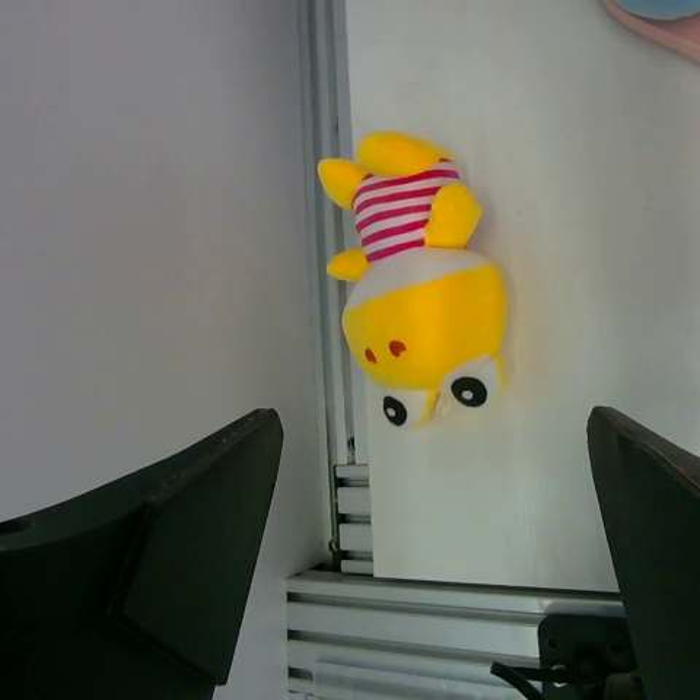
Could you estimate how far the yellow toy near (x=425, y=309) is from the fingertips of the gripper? 20.1 cm
